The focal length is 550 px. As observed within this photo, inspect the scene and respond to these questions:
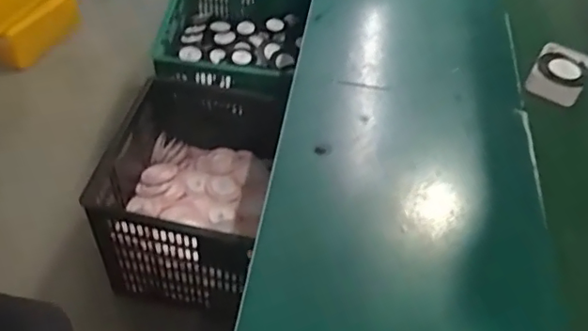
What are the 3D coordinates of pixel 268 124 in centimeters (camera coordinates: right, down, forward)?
(-7.9, -12.6, 170.0)

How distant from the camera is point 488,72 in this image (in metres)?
1.131

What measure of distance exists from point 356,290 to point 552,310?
1.002ft

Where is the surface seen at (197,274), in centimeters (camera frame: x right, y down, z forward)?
(-24.2, 27.2, 138.7)

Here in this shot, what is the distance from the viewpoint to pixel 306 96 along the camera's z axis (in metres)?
1.019

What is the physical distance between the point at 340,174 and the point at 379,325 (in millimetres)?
258

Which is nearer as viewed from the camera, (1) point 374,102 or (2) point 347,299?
(2) point 347,299

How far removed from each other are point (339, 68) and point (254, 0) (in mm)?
1027

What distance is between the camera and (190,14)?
1909 mm

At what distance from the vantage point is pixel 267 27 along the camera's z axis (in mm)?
1941

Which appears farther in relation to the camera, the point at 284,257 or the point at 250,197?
the point at 250,197

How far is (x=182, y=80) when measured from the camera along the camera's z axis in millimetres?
1602

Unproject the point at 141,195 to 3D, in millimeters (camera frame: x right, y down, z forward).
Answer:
(-417, 81, 1511)

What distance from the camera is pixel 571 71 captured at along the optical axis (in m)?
1.090

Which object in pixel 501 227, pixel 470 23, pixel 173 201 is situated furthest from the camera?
pixel 173 201

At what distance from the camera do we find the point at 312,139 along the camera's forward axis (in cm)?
96.8

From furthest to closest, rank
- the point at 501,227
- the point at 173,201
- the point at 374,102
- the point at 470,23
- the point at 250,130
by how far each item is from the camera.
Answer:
1. the point at 250,130
2. the point at 173,201
3. the point at 470,23
4. the point at 374,102
5. the point at 501,227

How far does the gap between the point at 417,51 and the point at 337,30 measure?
18.1cm

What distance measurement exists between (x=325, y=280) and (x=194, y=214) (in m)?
0.626

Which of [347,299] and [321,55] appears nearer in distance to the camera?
[347,299]

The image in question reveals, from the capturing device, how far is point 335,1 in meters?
1.319

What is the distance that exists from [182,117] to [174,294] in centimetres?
51.9

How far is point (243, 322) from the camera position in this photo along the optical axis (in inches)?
35.90
